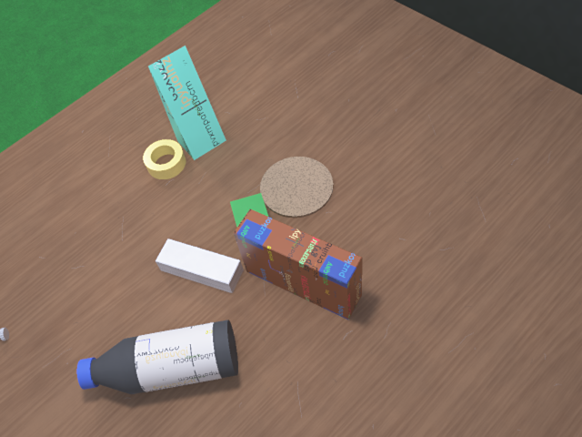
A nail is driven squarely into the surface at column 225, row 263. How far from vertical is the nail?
Around 0°.
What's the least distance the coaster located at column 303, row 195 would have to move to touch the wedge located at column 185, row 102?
Around 8 centimetres.
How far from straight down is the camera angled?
Around 33°.
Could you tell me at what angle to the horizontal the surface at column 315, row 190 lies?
Around 0°.
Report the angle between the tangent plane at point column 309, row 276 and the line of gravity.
Around 0°.
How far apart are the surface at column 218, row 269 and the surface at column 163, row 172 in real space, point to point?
Around 17 centimetres.
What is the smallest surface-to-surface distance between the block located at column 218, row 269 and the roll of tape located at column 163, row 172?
Around 11 centimetres.
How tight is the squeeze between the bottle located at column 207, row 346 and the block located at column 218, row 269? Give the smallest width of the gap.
Around 5 centimetres.
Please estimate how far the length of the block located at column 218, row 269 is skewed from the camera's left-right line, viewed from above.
Around 21°.
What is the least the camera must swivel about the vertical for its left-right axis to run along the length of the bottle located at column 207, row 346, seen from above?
Around 9°.
